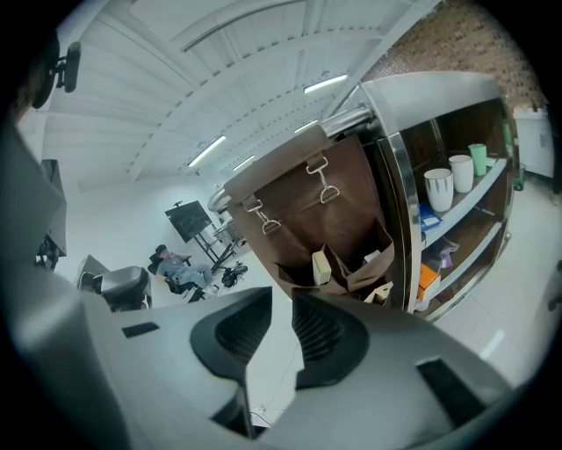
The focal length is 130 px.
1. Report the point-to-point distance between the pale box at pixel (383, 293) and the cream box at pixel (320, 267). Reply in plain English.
I'd say 25.0 cm.
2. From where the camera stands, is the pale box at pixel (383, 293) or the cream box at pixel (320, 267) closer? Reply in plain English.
The cream box is in front.
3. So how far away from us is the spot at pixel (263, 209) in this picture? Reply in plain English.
Roughly 21.3 cm.
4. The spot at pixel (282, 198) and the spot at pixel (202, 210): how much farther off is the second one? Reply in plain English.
by 327.6 cm
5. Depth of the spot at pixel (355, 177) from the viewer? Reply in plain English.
I'd say 19.3 cm.
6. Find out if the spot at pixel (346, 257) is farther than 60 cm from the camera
No.
